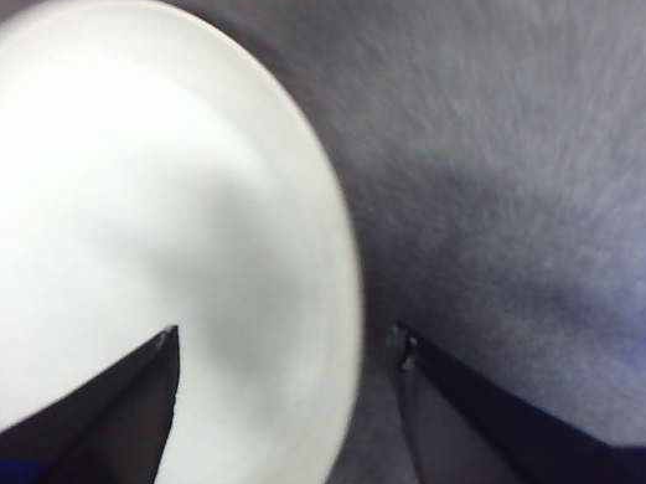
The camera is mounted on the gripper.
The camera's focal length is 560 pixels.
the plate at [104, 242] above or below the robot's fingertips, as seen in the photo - Above.
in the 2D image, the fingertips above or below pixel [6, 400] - Above.
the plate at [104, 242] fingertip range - 10.7 centimeters.
